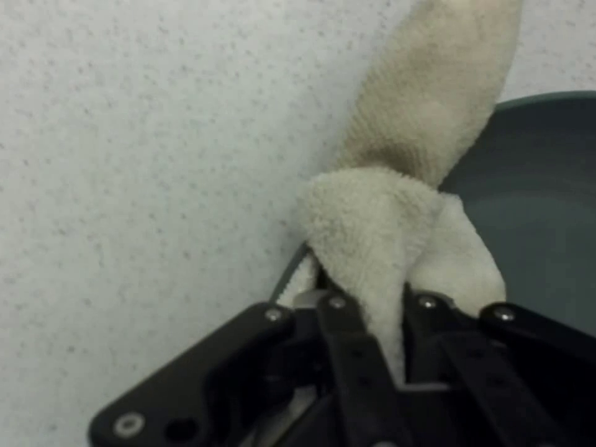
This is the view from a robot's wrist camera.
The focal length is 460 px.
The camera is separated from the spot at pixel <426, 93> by 153 mm.
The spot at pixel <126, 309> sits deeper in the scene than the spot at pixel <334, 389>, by 94 mm.
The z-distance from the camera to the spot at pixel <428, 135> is 154 mm.
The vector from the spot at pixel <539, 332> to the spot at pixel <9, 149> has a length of 184 mm.
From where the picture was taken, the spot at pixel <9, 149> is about 166 mm away.
